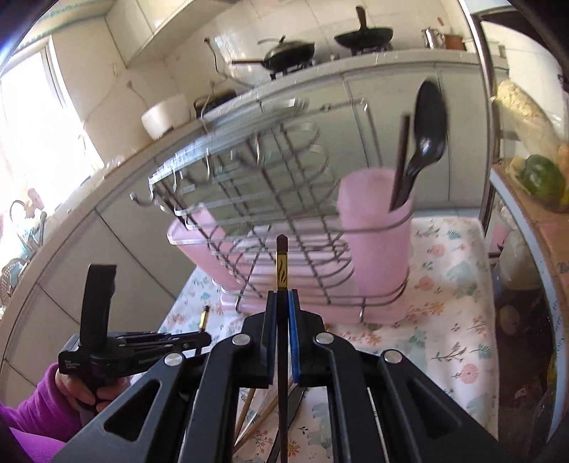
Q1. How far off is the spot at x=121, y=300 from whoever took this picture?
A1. 65.6 centimeters.

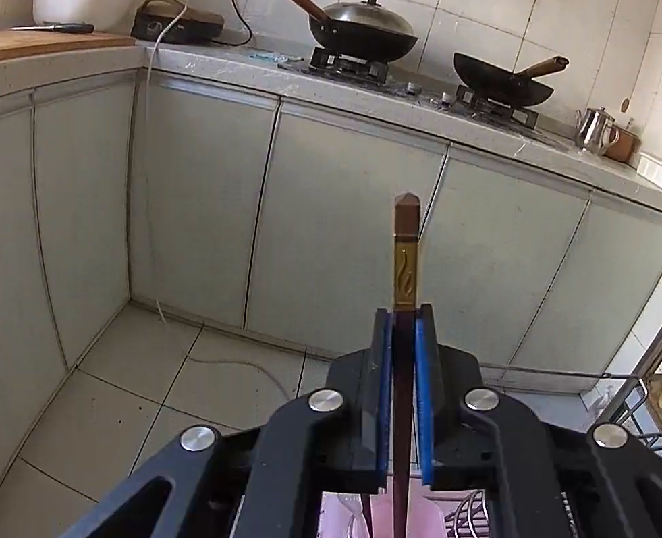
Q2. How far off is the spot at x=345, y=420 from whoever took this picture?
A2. 8.5 centimeters.

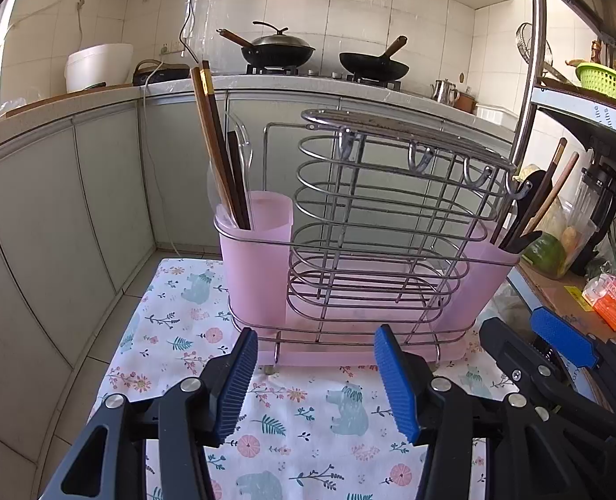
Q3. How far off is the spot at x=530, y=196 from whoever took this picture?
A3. 20.0 centimeters.

